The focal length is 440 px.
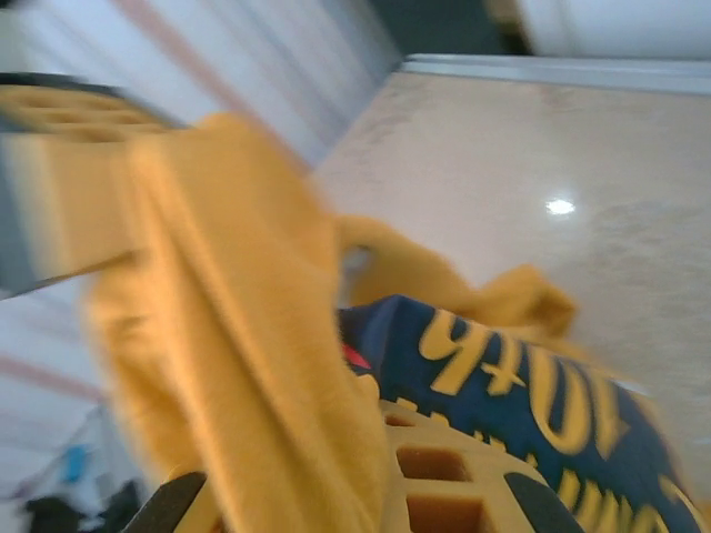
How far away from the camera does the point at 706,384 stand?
28.7 centimetres

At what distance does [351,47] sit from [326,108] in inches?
4.29

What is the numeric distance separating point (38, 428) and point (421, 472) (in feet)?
2.82

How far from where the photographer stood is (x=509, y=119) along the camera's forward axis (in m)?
0.52

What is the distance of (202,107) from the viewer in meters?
0.66

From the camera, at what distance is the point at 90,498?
62.6cm

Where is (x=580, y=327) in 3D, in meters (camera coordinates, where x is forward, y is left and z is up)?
(0.353, -0.184, -0.051)

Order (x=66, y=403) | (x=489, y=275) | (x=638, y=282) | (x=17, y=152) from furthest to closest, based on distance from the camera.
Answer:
(x=66, y=403) > (x=489, y=275) > (x=638, y=282) > (x=17, y=152)

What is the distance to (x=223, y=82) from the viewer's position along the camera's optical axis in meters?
0.66

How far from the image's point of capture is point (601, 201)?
39.8 centimetres

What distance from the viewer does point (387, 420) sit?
0.08 metres

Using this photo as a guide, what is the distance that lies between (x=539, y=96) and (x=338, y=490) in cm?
55.5

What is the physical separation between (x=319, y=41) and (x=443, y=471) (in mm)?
755

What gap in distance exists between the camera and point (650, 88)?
43.2cm

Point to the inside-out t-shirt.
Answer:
(223, 334)

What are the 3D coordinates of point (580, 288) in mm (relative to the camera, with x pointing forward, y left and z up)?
(369, -193, -21)

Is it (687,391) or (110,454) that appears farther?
(110,454)

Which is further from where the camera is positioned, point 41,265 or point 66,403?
point 66,403
